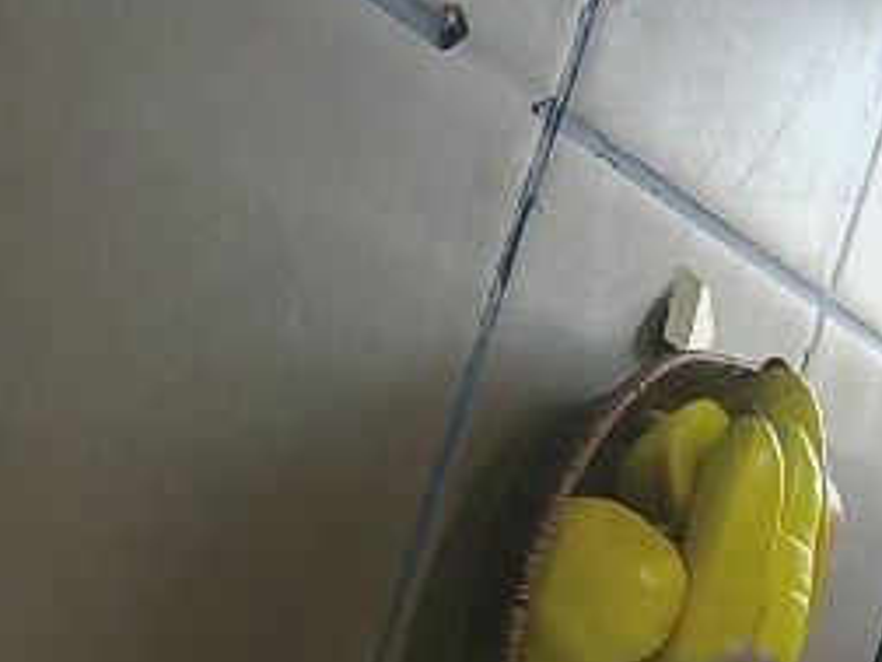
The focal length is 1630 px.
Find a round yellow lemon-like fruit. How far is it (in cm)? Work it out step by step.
Location: (607, 583)
Edges: (532, 586), (681, 608)
Size in the image = sqrt((681 - 532)^2 + (608 - 586)^2) = 151 px
True size: about 6.6 cm
Distance = focal length * true size / size in the image = 1630 * 6.6 / 151 = 71.2 cm
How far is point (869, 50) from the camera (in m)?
0.955
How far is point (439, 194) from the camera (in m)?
0.607
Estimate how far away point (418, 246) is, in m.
0.605
